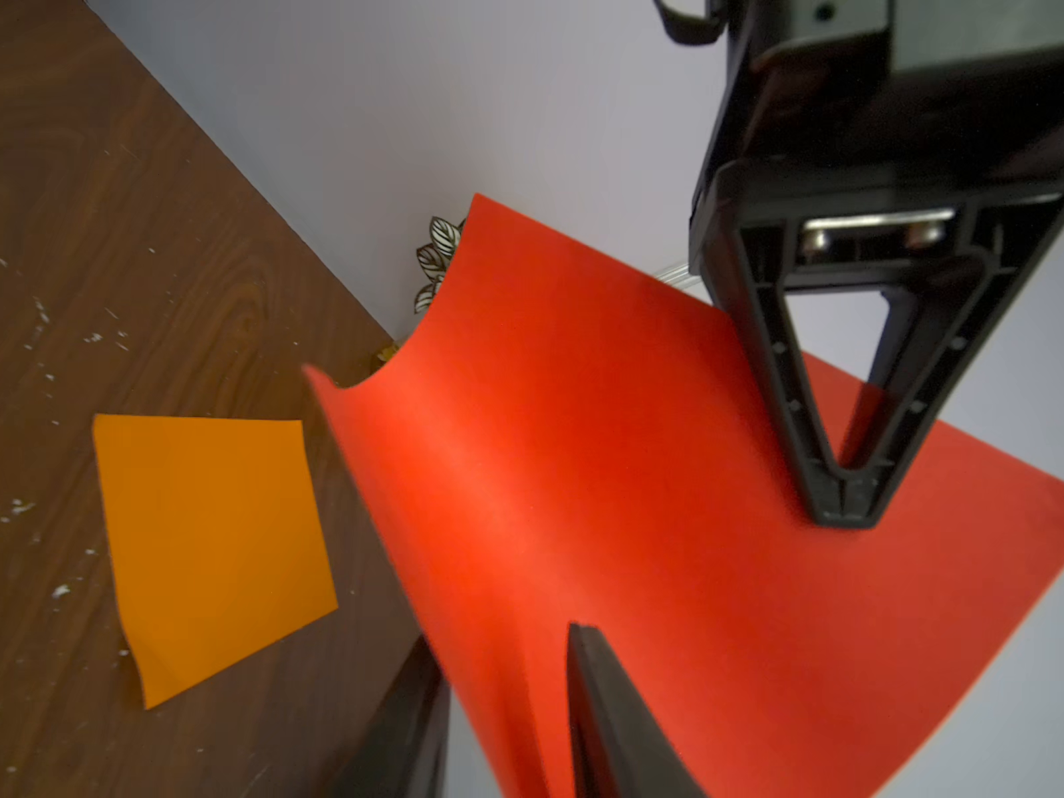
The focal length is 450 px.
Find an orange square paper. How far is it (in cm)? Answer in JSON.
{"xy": [213, 546], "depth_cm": 39.3}
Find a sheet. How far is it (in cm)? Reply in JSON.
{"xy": [592, 449], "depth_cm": 14.3}
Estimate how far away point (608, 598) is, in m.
0.13
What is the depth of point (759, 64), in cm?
8.5
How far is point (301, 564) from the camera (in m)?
0.48
